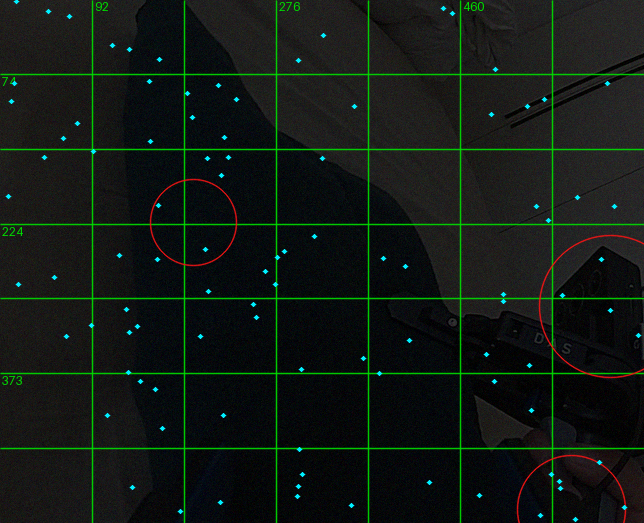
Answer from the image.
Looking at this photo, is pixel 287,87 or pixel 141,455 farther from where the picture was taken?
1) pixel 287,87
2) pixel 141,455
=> 1
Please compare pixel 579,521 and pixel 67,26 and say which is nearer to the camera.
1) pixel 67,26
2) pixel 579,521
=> 2
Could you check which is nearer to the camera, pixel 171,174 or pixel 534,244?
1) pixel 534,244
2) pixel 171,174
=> 2
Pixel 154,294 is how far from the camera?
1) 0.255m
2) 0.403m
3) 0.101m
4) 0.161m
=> 4
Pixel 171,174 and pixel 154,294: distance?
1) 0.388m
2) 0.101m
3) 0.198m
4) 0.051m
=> 4
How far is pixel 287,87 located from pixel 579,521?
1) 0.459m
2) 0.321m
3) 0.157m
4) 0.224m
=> 1
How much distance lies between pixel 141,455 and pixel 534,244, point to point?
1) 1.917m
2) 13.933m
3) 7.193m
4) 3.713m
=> 1
